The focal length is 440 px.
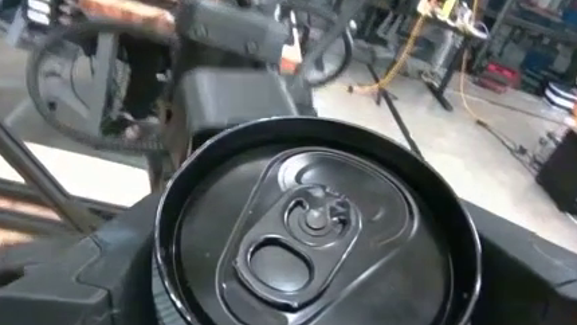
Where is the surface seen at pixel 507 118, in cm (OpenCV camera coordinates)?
(231.1, -46.6, 467.4)

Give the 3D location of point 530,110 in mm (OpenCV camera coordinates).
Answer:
(2746, -593, 5028)

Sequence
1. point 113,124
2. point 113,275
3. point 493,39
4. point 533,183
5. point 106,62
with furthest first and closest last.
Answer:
point 493,39, point 533,183, point 113,124, point 106,62, point 113,275

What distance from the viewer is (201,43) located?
0.709 ft

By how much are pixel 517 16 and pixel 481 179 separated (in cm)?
255.0

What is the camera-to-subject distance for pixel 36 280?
61 millimetres

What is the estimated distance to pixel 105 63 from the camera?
152.8 cm

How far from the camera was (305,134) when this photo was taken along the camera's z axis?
92 mm

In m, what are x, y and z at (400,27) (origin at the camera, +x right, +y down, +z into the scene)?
(1.167, -1.411, 4.521)

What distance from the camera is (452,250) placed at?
3.38 inches

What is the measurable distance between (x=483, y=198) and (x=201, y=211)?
3.20 m

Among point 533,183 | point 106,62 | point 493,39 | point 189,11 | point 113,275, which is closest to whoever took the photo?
point 113,275

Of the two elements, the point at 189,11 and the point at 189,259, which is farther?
the point at 189,11

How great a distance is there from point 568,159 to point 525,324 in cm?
379.0

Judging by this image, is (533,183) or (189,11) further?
(533,183)

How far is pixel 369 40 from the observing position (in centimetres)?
486.0

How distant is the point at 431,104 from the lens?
4.35 m

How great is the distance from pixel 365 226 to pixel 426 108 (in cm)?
436.7

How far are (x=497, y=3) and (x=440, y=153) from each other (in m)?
2.39

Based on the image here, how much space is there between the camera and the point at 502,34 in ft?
15.86

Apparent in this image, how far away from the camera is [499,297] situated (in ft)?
0.25

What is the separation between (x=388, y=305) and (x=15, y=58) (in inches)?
115.03

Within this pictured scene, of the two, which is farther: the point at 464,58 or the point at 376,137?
the point at 464,58
